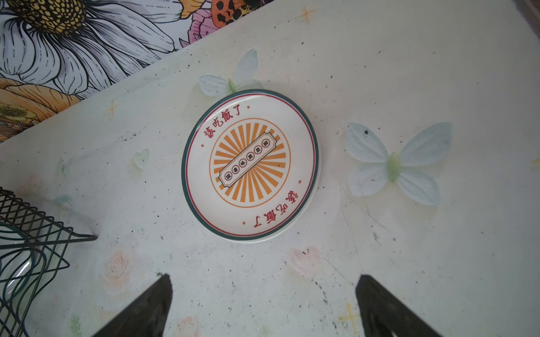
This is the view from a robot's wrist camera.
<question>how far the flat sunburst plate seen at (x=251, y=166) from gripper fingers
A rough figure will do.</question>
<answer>165 mm.</answer>
